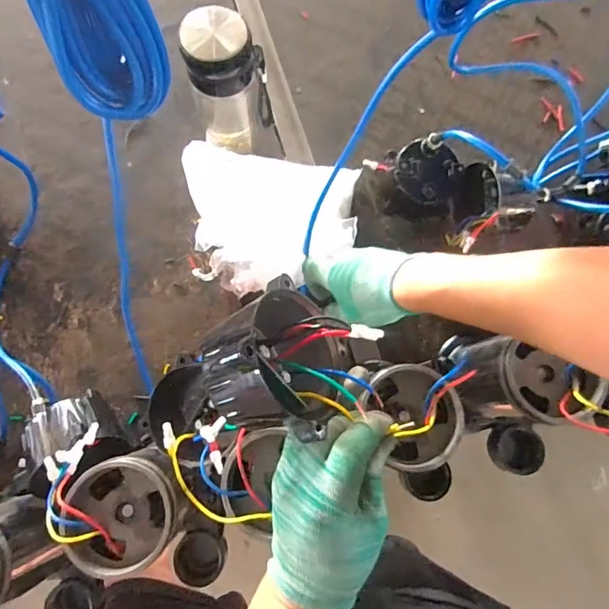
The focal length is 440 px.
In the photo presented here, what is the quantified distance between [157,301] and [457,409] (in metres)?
0.398

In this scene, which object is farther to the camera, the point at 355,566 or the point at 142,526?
the point at 142,526

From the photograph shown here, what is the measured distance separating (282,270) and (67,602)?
44.5 centimetres

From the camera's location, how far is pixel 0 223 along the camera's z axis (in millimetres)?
602

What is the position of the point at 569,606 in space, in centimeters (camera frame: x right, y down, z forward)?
(62.2, 70.9, 104.5)

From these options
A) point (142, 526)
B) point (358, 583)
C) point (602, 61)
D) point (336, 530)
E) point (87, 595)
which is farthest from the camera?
point (602, 61)

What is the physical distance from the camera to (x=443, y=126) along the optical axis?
25.72 inches

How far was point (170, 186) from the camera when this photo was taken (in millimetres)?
595

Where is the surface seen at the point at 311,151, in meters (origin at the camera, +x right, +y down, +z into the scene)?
(0.010, -0.219, 0.632)

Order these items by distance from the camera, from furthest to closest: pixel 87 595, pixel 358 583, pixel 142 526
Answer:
pixel 87 595
pixel 142 526
pixel 358 583

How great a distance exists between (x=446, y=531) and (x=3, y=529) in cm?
119.3

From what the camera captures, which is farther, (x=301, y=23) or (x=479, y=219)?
(x=301, y=23)

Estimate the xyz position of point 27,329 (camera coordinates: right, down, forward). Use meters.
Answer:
(-0.367, 0.033, 0.579)

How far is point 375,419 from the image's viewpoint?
298mm

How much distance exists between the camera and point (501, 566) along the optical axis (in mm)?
1160

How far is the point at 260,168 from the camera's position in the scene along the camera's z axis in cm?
56.0

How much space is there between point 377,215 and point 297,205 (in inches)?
5.16

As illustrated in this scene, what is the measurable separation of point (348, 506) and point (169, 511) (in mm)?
165

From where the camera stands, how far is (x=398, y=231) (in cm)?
62.9

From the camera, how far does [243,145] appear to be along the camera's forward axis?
22.21 inches

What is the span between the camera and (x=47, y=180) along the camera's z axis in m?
0.629

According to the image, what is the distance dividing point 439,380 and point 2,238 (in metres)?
0.598

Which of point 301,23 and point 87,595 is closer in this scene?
point 87,595
